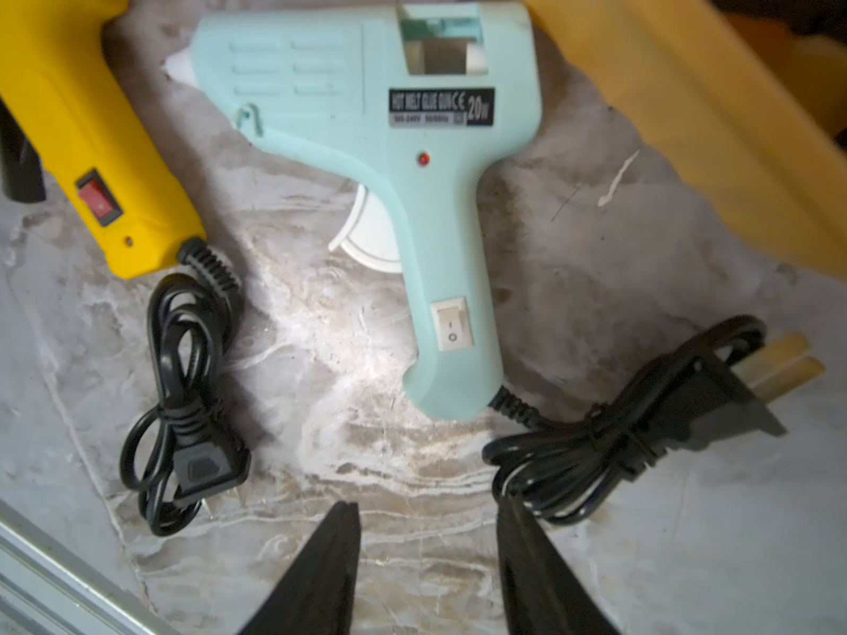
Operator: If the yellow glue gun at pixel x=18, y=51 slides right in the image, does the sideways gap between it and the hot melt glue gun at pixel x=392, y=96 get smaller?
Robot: Yes
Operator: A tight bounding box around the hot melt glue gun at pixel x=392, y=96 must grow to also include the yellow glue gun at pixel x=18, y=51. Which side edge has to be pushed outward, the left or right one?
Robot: Left
